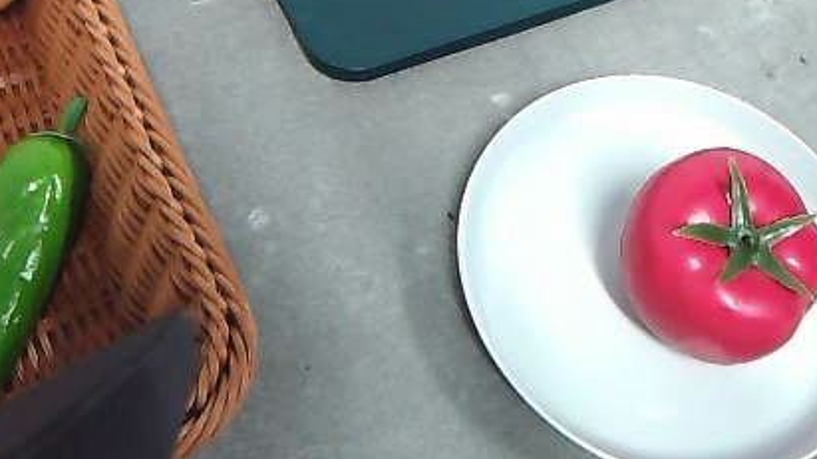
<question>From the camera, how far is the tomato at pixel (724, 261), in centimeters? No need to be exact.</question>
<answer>Around 33 cm.</answer>
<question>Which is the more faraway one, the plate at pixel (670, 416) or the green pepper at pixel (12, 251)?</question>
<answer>The plate.</answer>
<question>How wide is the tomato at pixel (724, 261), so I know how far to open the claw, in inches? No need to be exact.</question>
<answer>Around 3 in.</answer>
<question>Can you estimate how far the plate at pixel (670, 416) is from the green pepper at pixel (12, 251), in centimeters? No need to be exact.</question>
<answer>Around 25 cm.</answer>
